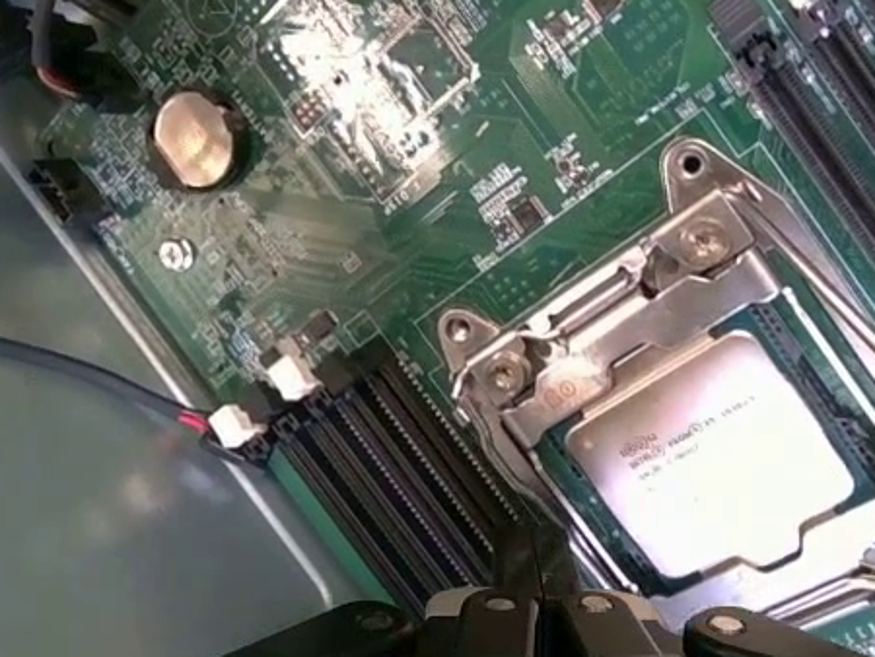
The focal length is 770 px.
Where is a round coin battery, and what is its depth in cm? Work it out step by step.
Location: (195, 137)
Endpoints: (193, 92), (193, 187)
Apparent size = 187 − 92 = 95 px
True size ≈ 2.0 cm
Distance = focal length × true size ÷ apparent size = 770 × 2.0 ÷ 95 = 16.2 cm
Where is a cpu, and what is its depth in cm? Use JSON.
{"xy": [735, 449], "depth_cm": 14.4}
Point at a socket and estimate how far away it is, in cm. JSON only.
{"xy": [522, 383], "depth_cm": 15.5}
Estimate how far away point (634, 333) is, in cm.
14.5
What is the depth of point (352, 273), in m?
0.167
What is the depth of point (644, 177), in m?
0.144
